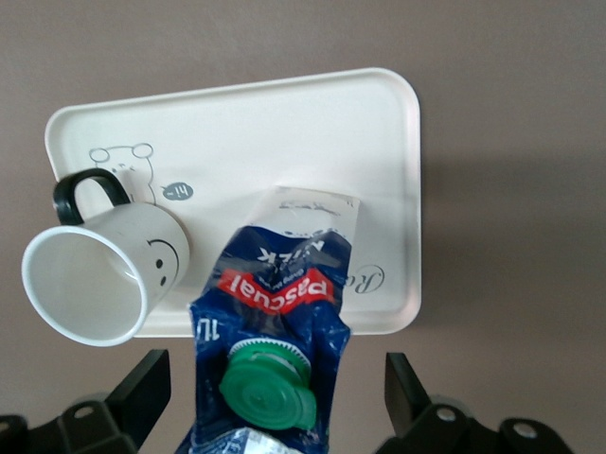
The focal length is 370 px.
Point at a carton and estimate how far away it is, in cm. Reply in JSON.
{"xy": [275, 303], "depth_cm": 14.9}
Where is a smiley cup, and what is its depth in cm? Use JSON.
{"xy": [104, 274], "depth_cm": 32.6}
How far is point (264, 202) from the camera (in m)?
0.25
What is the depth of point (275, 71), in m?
0.28
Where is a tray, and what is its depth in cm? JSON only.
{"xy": [284, 123], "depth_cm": 28.6}
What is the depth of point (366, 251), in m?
0.31
